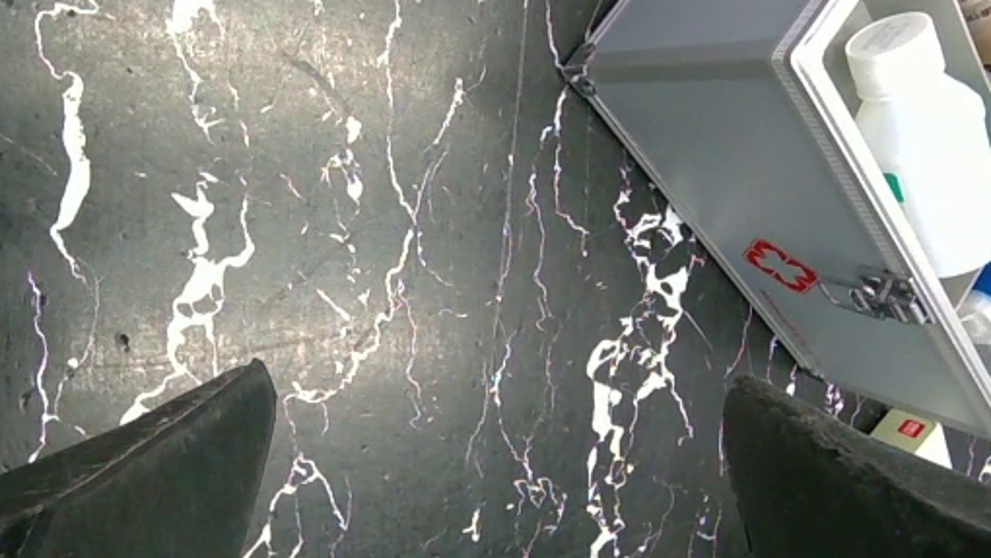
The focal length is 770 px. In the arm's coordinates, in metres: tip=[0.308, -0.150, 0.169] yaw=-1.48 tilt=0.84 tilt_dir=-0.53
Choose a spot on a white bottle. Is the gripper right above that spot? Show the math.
White bottle: pixel (920, 117)
Going straight down, the gripper lands at: (272, 260)
Offset right in the image: about 0.199 m
Offset up in the image: about 0.050 m
Image right, in the arm's axes = (cos(yaw), sin(yaw)) = (cos(-1.48), sin(-1.48)) = (0.091, -0.996)
Image up, in the arm's axes = (-sin(yaw), cos(yaw)) = (0.996, 0.091)
Move = offset right * image right + offset up * image up = 0.199 * (0.091, -0.996) + 0.050 * (0.996, 0.091) = (0.068, -0.194) m
Target = tip + move = (0.308, -0.150) + (0.068, -0.194) = (0.376, -0.344) m
Distance to move = sqrt(0.068^2 + (-0.194)^2) = 0.206 m
Lined up (within 0.02 m)? 0.206 >= 0.02, so no
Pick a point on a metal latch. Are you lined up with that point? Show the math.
Metal latch: pixel (881, 296)
Going straight down, the gripper lands at: (272, 260)
Offset right in the image: about 0.204 m
Offset up in the image: about -0.018 m
Image right, in the arm's axes = (cos(yaw), sin(yaw)) = (cos(-1.48), sin(-1.48)) = (0.091, -0.996)
Image up, in the arm's axes = (-sin(yaw), cos(yaw)) = (0.996, 0.091)
Move = offset right * image right + offset up * image up = 0.204 * (0.091, -0.996) + (-0.018) * (0.996, 0.091) = (0.001, -0.205) m
Target = tip + move = (0.308, -0.150) + (0.001, -0.205) = (0.309, -0.355) m
Distance to move = sqrt(0.001^2 + (-0.205)^2) = 0.205 m
Lined up (within 0.02 m)? 0.205 >= 0.02, so no
